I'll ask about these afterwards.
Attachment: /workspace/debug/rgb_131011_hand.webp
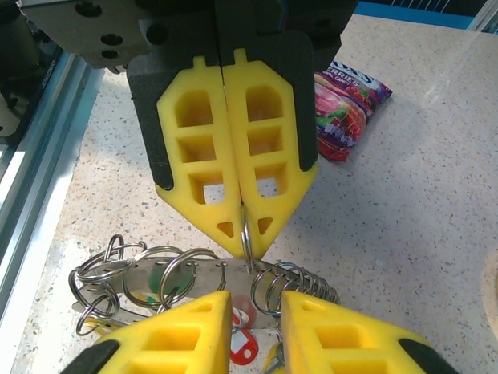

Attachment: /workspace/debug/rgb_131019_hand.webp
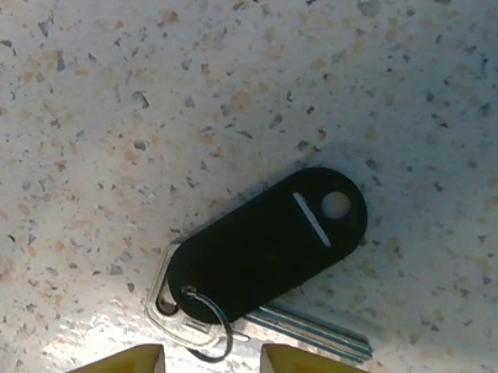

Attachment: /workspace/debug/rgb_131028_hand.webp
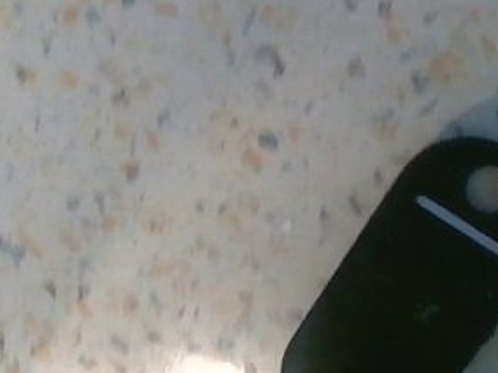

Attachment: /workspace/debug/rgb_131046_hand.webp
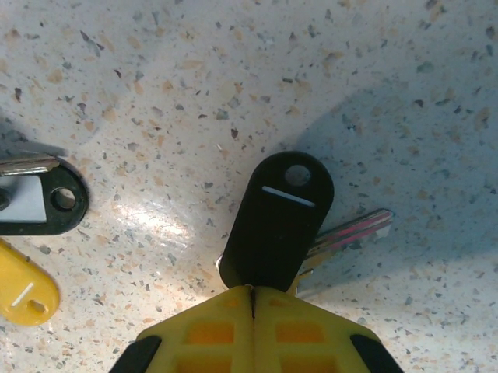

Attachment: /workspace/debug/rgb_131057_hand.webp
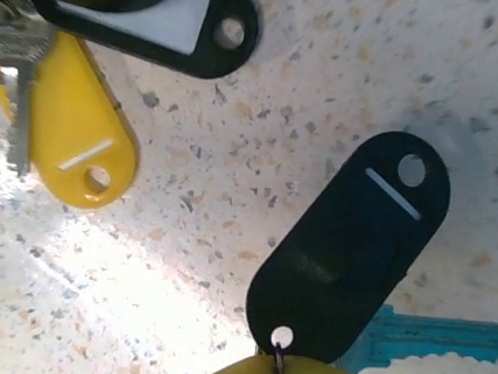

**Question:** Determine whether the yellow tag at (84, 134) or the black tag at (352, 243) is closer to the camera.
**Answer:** the black tag

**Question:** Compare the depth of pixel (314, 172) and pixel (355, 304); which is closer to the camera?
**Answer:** pixel (355, 304)

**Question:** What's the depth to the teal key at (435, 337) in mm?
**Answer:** 115 millimeters

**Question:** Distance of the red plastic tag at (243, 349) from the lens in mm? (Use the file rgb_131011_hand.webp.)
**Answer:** 227 millimeters

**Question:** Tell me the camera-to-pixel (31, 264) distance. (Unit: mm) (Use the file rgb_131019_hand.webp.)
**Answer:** 119 millimeters

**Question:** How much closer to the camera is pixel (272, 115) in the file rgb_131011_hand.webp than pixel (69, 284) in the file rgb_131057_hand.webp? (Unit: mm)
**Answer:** 28 millimeters

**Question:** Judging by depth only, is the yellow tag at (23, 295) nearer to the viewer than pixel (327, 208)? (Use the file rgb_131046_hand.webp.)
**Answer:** no

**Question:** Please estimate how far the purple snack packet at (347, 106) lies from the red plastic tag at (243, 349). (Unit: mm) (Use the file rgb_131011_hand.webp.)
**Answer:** 272 millimeters

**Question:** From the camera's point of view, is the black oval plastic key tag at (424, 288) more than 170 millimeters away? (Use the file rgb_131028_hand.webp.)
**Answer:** no

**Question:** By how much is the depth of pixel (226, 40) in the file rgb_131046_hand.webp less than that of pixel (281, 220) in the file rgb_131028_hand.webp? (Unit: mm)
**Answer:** 23 millimeters

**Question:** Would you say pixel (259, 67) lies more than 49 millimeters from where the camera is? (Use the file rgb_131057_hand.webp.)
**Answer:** yes

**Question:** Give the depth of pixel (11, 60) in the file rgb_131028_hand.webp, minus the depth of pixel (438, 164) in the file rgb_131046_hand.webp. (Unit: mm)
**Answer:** 25 millimeters

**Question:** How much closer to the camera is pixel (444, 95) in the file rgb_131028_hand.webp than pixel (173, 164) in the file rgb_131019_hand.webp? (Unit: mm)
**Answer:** 26 millimeters

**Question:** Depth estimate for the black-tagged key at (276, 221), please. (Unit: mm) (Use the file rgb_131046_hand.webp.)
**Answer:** 83 millimeters

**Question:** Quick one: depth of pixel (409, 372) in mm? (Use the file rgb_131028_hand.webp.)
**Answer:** 91 millimeters

